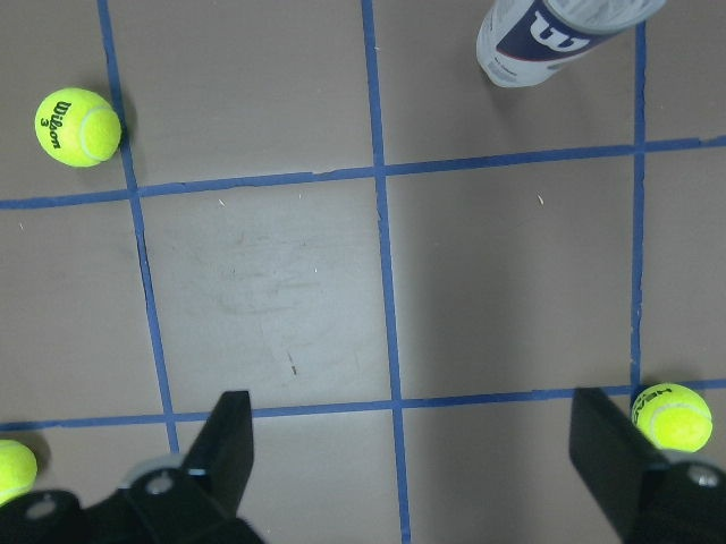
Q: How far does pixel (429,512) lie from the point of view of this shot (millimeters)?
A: Pixel (429,512) sits about 568 mm away.
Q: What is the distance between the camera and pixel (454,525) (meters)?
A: 0.570 m or so.
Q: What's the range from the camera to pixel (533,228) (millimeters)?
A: Roughly 504 mm from the viewpoint.
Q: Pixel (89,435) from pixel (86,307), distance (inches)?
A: Around 5.6 in, point to point.
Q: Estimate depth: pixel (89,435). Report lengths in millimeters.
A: Close to 564 mm.
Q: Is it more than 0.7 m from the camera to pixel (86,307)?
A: Nope
